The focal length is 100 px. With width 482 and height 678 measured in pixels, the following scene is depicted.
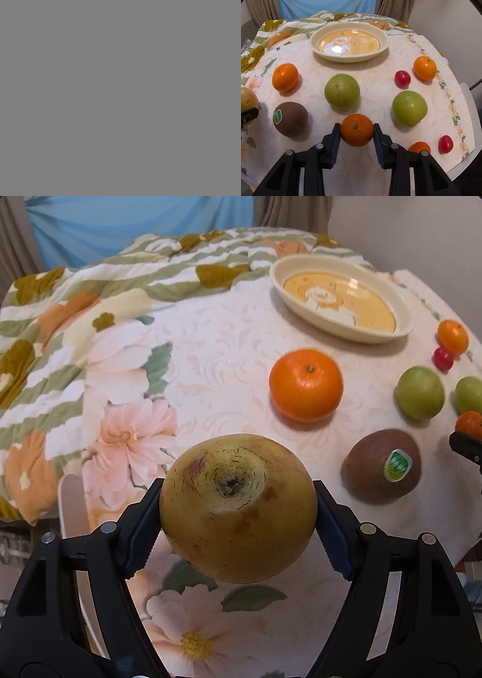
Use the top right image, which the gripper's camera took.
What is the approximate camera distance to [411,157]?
0.07 m

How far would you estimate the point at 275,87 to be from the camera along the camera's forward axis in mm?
142

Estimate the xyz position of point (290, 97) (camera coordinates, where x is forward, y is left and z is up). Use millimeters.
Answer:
(164, 135, 2)

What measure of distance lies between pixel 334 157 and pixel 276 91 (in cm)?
19.7

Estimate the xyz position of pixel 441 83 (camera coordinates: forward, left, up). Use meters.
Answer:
(0.217, -0.218, 0.039)

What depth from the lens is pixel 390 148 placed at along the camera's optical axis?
7.2 centimetres

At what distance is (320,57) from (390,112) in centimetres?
19.7

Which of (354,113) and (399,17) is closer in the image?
(354,113)

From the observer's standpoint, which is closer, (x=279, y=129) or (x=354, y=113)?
(x=279, y=129)

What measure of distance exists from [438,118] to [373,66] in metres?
0.18

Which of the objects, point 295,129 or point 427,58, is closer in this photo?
point 295,129

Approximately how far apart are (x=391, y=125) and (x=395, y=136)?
1.9 centimetres

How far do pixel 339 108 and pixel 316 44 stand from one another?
19.7 cm

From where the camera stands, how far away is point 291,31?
22.72 inches

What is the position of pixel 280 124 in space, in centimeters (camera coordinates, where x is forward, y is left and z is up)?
(10.3, 10.7, -3.5)

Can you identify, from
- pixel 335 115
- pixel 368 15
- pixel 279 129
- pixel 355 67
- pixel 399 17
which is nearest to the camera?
pixel 279 129

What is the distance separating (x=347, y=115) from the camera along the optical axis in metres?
0.16

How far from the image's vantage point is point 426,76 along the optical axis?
0.617 feet

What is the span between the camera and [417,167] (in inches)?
2.28

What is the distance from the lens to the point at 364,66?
0.699 ft

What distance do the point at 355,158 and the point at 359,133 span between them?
2.23 inches

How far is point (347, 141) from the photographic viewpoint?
103 millimetres

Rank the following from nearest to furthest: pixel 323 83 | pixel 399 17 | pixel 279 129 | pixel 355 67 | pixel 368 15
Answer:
pixel 279 129, pixel 323 83, pixel 355 67, pixel 368 15, pixel 399 17
